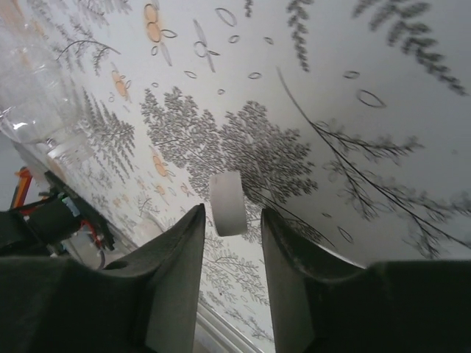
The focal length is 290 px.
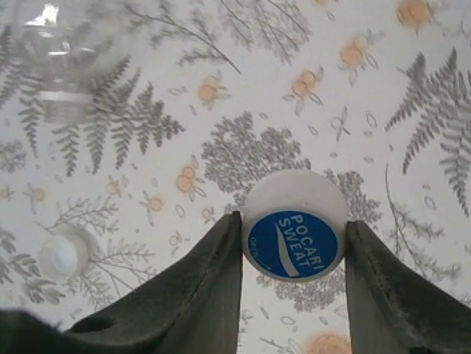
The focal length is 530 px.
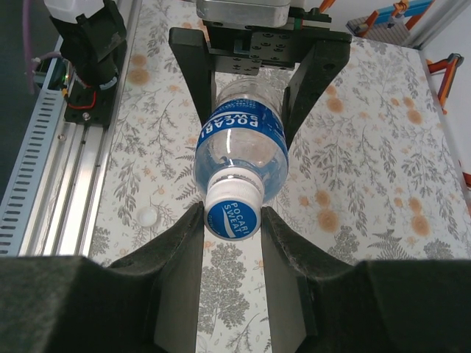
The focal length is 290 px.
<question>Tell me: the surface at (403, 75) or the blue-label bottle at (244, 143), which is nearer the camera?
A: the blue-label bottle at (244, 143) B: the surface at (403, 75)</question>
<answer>A</answer>
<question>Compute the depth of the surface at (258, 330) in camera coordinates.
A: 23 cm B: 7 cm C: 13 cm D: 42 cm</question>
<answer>D</answer>
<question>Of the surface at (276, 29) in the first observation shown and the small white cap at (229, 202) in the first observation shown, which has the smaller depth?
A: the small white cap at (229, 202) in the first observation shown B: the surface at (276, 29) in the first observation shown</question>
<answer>B</answer>
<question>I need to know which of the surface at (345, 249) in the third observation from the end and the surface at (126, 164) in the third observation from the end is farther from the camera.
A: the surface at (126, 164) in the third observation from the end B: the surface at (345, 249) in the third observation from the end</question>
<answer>A</answer>
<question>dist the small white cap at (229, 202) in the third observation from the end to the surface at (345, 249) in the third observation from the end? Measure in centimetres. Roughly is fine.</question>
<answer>6 cm.</answer>
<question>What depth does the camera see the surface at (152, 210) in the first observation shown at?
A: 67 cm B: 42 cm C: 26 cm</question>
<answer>C</answer>
